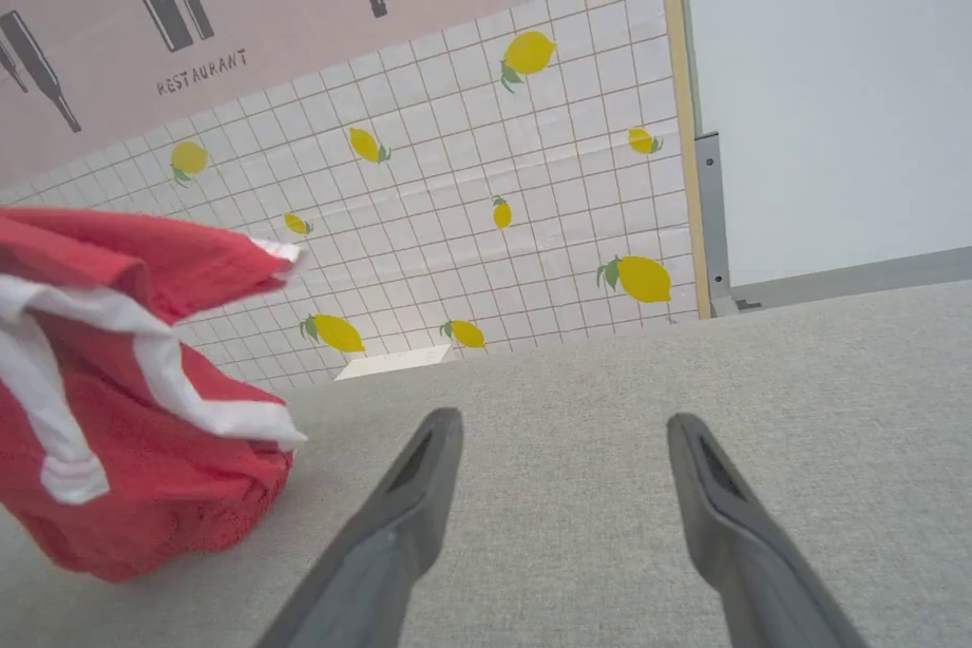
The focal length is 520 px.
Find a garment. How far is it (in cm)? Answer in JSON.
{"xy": [52, 413], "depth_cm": 18.3}
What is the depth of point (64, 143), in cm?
84.3
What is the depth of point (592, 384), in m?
0.331
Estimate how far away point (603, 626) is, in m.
0.188
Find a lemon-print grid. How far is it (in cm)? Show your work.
Pixel: (417, 265)
Opposite edges: (325, 70), (373, 353)
Size in pixels = √((373 − 325)² + (353 − 70)²) = 287 px
Physical size ≈ 46.9 cm
Depth = focal length × physical size ÷ size in pixels = 520 × 46.9 ÷ 287 = 85.0 cm
